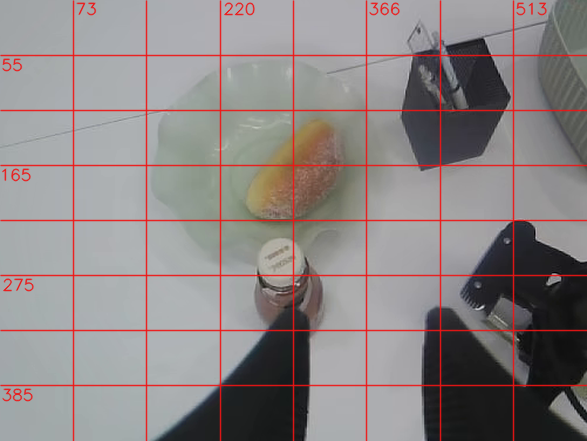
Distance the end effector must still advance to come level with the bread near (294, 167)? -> 41.3 cm
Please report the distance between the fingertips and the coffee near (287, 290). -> 29.1 cm
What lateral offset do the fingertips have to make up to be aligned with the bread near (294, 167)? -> left: 6.3 cm
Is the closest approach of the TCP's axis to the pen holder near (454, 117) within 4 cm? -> no
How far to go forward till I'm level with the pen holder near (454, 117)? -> 41.3 cm
